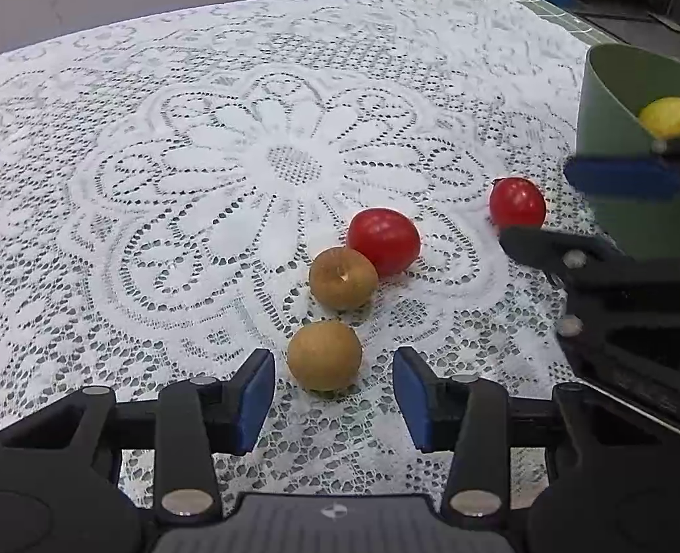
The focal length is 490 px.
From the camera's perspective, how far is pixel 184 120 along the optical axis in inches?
11.56

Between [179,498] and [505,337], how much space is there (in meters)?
0.175

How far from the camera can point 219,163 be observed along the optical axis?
0.877 feet

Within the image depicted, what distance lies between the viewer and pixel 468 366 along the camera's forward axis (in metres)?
0.198

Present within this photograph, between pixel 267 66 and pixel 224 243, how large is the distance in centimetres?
19.1

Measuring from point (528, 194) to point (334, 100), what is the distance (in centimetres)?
15.8

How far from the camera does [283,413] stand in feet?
0.579

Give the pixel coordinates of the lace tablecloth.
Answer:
(68, 171)

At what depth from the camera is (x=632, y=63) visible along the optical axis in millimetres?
279

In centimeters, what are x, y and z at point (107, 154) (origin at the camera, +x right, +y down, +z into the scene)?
(-14.0, -7.2, 26.5)

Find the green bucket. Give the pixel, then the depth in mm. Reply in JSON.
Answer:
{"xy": [611, 99], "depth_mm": 203}

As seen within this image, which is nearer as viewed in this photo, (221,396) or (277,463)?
(221,396)

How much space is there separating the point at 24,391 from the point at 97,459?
0.126 metres

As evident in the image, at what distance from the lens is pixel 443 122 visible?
0.319 m

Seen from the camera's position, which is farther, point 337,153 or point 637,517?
point 337,153

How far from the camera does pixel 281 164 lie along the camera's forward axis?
10.62 inches

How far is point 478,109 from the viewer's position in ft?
1.107

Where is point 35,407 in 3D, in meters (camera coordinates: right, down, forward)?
(-0.118, 0.053, 0.161)
